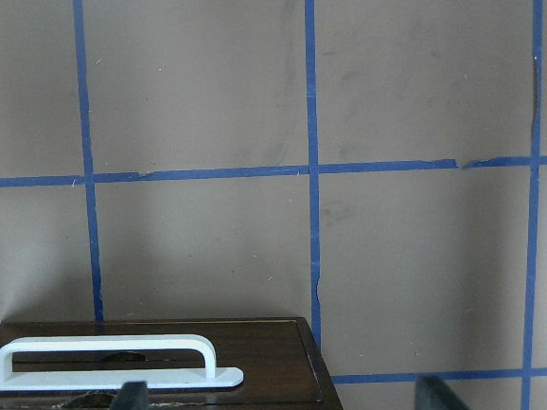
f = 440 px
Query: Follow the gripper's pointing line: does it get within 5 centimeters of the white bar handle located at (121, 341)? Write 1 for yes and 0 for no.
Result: 0
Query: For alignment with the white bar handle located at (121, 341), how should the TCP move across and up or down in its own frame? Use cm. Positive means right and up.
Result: [-10.7, -4.3]
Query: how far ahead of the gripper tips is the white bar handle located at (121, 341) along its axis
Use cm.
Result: 16.8
